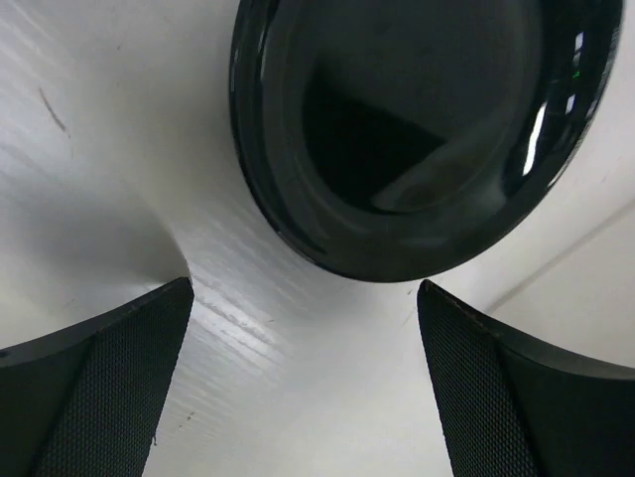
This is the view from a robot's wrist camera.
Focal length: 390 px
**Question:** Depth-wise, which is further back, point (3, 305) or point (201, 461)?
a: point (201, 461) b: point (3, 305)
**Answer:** a: point (201, 461)

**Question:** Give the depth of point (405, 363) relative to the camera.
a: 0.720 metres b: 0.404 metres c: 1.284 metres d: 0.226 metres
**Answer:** d: 0.226 metres

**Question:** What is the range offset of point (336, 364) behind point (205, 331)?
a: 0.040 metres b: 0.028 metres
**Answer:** a: 0.040 metres

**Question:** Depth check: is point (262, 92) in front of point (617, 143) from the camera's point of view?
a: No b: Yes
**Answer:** b: Yes

